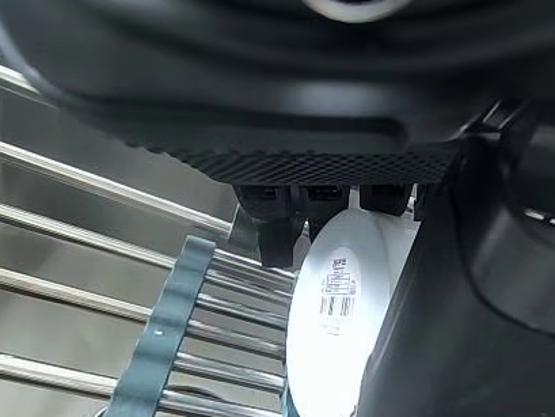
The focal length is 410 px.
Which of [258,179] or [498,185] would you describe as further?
[258,179]

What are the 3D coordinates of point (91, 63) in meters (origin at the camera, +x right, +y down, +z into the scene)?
(-0.021, -0.016, 0.055)

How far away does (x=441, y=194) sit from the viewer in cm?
6.3

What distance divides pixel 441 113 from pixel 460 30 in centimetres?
1.0

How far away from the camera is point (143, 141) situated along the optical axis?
0.07 meters

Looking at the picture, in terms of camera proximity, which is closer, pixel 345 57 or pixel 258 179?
pixel 345 57

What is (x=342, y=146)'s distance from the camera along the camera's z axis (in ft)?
0.21

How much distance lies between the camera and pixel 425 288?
60 millimetres

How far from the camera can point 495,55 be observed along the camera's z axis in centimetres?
4.6

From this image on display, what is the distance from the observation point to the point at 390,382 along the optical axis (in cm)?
6.5

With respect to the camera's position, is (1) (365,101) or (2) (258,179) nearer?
(1) (365,101)

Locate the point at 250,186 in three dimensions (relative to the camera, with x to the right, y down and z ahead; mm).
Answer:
(-8, -6, 136)

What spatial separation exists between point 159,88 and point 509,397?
0.206 feet

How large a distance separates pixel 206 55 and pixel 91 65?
1.4 centimetres

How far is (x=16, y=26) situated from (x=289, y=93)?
31 mm

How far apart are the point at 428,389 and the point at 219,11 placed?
5.8 cm

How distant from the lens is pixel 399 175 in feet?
0.29

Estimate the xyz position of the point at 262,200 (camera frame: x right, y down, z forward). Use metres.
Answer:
(-0.005, -0.002, 0.142)

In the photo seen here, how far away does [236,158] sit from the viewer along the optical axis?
90mm

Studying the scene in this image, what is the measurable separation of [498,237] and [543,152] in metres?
0.01

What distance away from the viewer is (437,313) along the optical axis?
0.06 m
